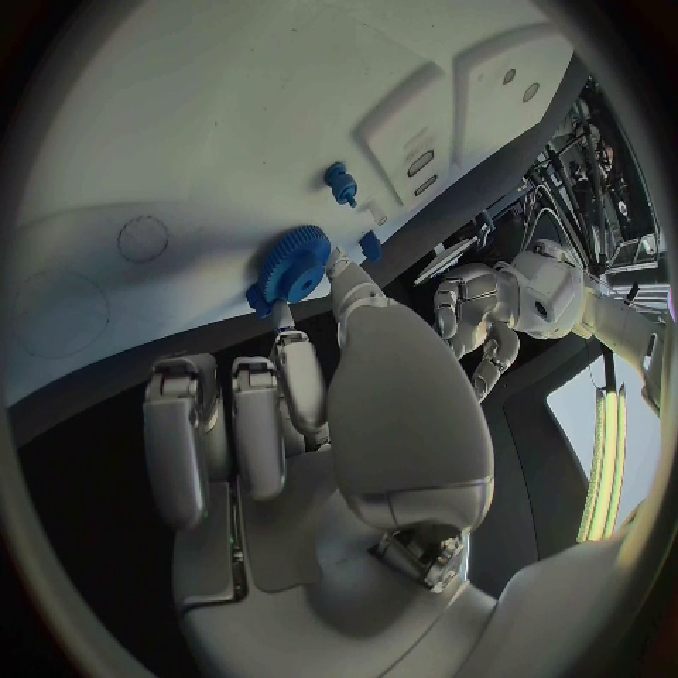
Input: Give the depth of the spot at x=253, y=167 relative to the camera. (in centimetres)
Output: It's 6.4cm away.
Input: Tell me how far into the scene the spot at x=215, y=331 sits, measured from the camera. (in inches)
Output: About 7.1in.
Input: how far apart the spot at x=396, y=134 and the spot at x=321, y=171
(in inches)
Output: 1.7in or so.
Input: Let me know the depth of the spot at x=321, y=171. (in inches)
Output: Around 3.5in.
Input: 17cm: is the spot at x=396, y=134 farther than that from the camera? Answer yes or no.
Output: no
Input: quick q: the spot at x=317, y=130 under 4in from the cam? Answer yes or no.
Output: yes
